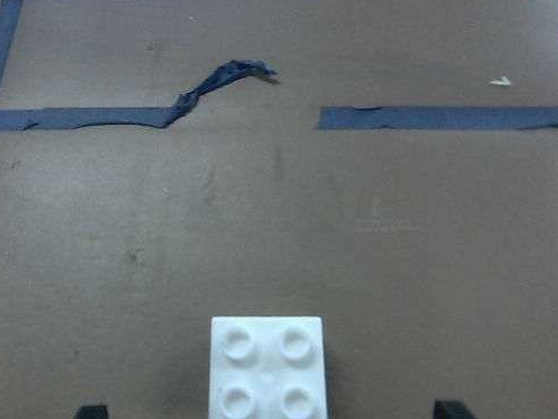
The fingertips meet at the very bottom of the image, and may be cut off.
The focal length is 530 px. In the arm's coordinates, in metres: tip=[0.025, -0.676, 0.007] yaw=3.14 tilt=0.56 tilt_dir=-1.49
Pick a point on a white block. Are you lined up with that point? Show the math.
White block: at (268, 361)
Spot straight below the gripper: (267, 416)
Error right in the picture ≈ 0.000 m
Error up in the picture ≈ 0.013 m
Picture right, in the arm's axes = (cos(yaw), sin(yaw)) = (cos(3.14), sin(3.14)) = (-1.000, 0.002)
Picture up, in the arm's axes = (-sin(yaw), cos(yaw)) = (-0.002, -1.000)
Move = error right · picture right + error up · picture up = 0.000 · (-1.000, 0.002) + 0.013 · (-0.002, -1.000) = (0.000, -0.013) m
New position = tip + move = (0.025, -0.676) + (0.000, -0.013) = (0.025, -0.689) m
Length of the move = √(0.000² + (-0.013)²) = 0.013 m
Lined up (within 0.02 m)? 0.013 < 0.02, so yes
